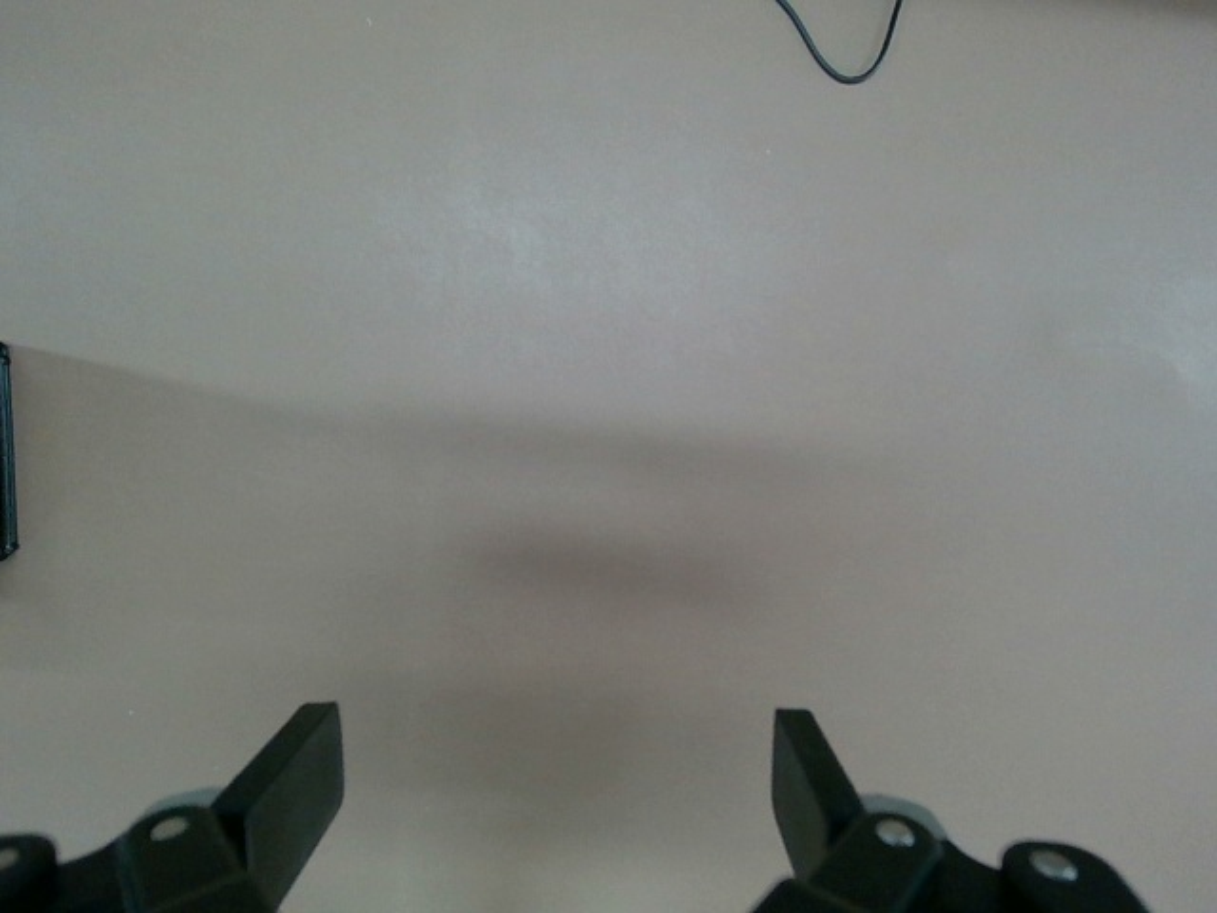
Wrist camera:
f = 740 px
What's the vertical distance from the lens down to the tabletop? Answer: The camera is 53.9 centimetres above the tabletop.
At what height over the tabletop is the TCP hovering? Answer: The fingertips are 38.8 centimetres off the tabletop.
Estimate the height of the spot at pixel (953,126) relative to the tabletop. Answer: The spot at pixel (953,126) is 0.0 centimetres above the tabletop.
